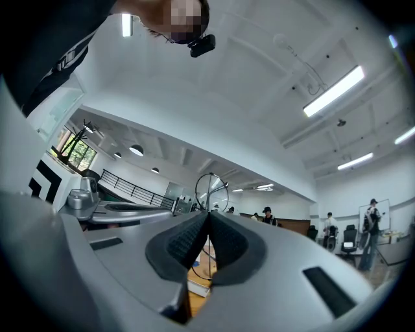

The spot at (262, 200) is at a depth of 4.87 metres.
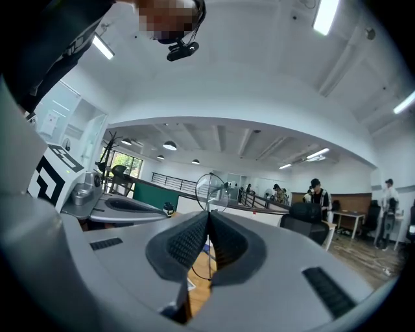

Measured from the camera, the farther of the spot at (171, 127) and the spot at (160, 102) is the spot at (171, 127).
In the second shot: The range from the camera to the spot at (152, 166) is 6.47 metres.
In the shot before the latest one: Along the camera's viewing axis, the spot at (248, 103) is 1.97 metres out.
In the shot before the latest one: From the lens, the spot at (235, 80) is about 1.63 metres away.
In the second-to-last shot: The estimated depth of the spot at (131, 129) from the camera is 3.59 metres.
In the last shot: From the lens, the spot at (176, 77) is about 1.73 metres away.
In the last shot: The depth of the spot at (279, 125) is 1.13 metres.
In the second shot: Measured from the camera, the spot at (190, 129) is 4.35 metres away.
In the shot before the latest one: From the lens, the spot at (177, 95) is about 1.77 metres away.
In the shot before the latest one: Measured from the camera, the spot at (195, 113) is 1.76 metres away.
